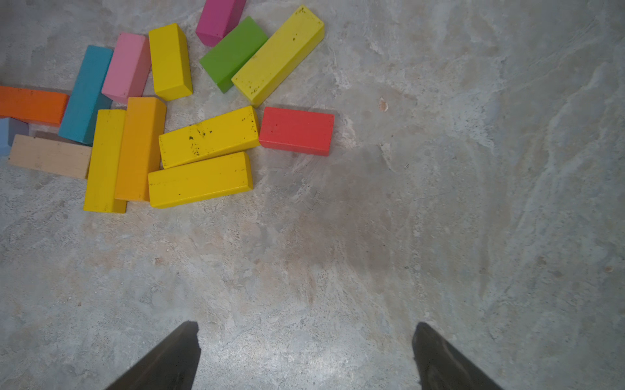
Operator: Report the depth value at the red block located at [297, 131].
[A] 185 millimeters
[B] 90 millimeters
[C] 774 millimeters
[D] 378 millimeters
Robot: [A] 185 millimeters
